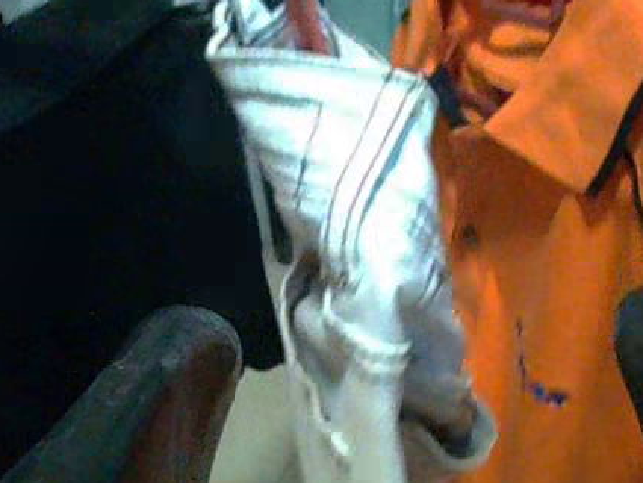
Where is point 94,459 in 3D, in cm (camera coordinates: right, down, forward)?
(-2.3, 2.3, 6.4)

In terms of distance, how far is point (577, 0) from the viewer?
0.709ft

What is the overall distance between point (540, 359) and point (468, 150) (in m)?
0.102

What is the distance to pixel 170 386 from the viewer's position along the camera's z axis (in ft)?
0.254

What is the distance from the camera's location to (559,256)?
9.77 inches

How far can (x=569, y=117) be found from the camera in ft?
0.740

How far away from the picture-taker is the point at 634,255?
0.723 ft

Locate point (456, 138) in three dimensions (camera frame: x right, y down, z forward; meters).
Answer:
(0.063, -0.048, 0.287)

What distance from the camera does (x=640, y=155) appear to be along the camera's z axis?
20.9 centimetres

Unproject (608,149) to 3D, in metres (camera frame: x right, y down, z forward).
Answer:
(0.103, -0.033, 0.214)

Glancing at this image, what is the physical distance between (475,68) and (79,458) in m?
0.267

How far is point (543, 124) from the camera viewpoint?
234 millimetres

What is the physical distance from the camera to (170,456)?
76mm

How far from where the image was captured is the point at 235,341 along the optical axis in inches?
4.11
